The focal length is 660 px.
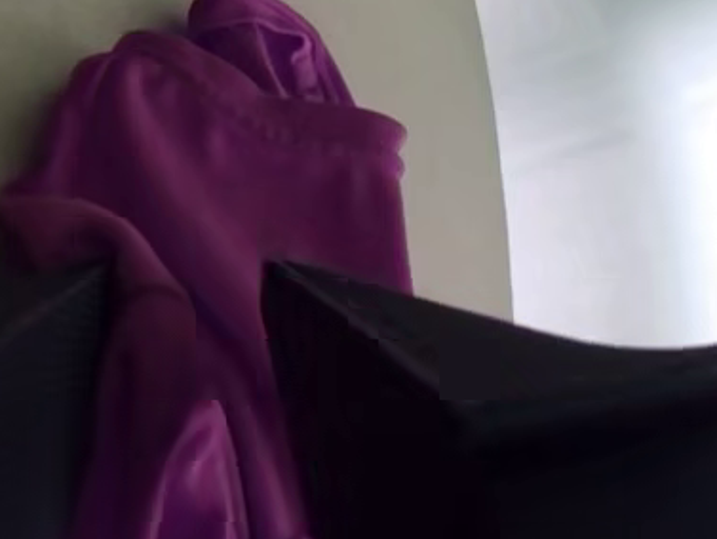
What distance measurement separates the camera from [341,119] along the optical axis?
0.566 feet

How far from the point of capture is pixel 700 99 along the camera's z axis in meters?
0.536

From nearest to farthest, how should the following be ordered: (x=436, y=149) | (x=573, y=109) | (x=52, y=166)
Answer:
(x=52, y=166)
(x=436, y=149)
(x=573, y=109)

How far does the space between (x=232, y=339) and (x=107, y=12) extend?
0.120 metres

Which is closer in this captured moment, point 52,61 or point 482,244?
point 52,61

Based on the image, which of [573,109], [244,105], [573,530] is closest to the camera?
[573,530]

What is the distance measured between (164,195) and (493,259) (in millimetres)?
375

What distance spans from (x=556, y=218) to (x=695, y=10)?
0.251 metres

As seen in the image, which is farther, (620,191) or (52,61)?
(620,191)

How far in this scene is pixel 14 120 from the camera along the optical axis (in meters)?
0.155

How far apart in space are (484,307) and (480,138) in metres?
0.152

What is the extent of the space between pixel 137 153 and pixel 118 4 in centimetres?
8.7

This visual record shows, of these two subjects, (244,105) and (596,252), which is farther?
(596,252)

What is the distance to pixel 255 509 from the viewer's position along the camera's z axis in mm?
162

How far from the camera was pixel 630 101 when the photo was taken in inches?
22.66

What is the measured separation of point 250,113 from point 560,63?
54.7cm

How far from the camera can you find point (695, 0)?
558mm

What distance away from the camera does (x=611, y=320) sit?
528 millimetres

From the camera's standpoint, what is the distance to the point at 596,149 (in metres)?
0.583

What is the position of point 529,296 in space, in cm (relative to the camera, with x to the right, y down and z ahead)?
(15.3, 2.9, 57.2)

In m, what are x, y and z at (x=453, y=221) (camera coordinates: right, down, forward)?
(0.063, -0.029, 0.432)

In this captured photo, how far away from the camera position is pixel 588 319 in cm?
53.8

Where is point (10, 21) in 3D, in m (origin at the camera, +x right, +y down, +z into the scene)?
(-0.097, -0.068, 0.156)
